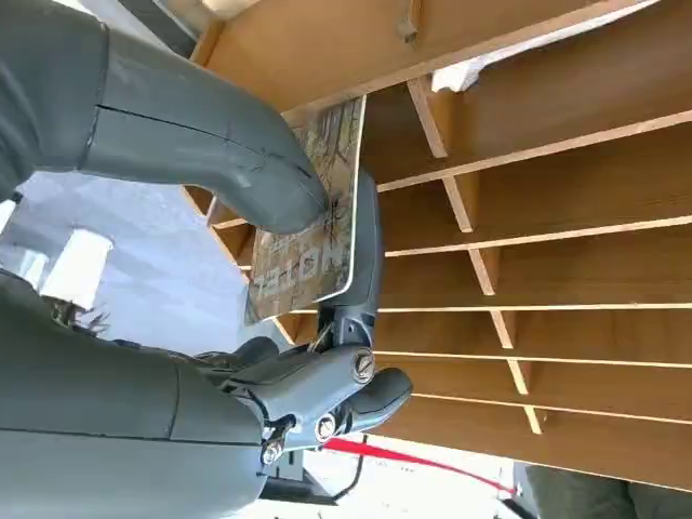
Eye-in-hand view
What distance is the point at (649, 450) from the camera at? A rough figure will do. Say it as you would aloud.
Two hundred millimetres.

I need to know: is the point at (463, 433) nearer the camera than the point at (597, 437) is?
Nope.

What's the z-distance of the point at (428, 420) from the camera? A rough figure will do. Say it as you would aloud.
Two hundred fifty-six millimetres.

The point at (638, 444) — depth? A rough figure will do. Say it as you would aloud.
Two hundred three millimetres.

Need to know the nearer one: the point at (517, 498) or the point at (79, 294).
The point at (79, 294).

